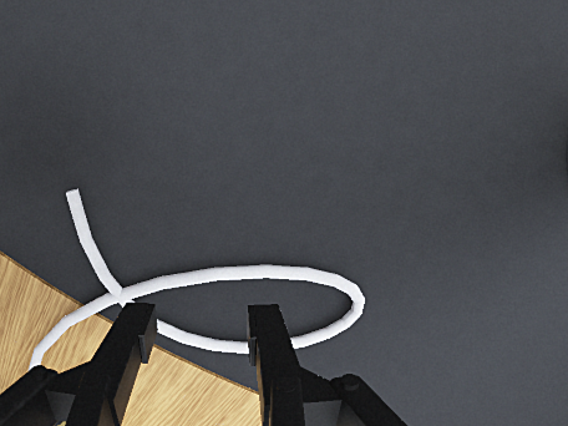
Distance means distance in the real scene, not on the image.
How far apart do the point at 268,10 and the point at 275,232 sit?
109 mm

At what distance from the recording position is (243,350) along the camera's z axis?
0.646 ft

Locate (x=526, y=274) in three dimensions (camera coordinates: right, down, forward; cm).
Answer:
(17.2, 4.3, 22.6)

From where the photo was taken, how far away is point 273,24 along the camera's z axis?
0.16 metres

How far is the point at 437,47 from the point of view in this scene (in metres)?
0.17

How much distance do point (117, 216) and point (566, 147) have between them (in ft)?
0.92

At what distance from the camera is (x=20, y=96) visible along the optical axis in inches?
5.92

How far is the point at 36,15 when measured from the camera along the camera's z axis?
0.460 ft

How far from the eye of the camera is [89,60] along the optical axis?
15.2cm

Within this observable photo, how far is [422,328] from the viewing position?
0.22 metres

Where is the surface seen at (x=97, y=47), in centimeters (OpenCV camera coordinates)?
(-8.7, -7.9, 15.1)

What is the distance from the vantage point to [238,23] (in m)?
0.16

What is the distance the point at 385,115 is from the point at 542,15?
0.14 m

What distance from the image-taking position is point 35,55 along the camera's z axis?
0.15 m

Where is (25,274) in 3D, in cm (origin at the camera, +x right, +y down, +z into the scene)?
(-14.4, 3.6, 17.4)
